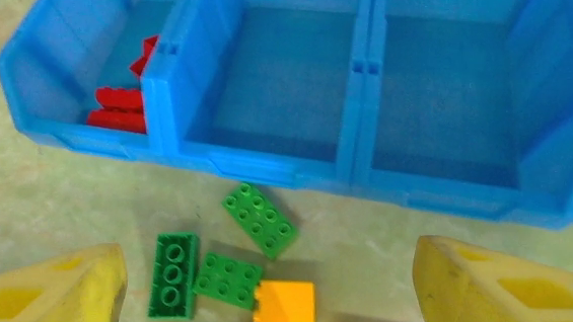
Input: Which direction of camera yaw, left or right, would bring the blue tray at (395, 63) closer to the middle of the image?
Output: Right.
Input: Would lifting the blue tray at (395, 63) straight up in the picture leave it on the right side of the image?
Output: Yes.
